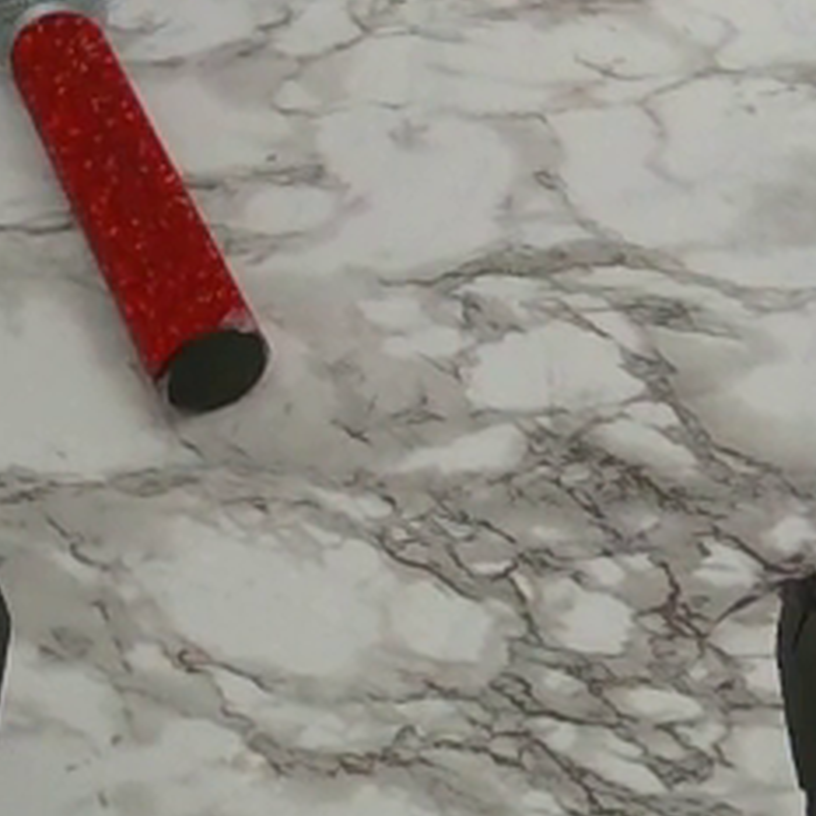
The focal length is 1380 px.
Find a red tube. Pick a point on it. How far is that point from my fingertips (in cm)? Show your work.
Where the fingertips would meet: at (384, 606), depth: about 14.9 cm
Red tube: at (190, 320), depth: about 43.8 cm
Forward = object depth - fingertip depth = 43.8 - 14.9 = 28.9 cm
Right of the fingertips: about -7.4 cm
Down from the fingertips: about -5.5 cm
Total distance = sqrt(forward^2 + right^2 + down^2) = sqrt(28.9^2 + (-7.4)^2 + (-5.5)^2) = 30.3 cm
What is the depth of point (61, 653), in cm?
40.5
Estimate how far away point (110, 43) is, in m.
0.59
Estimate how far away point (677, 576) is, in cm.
41.2
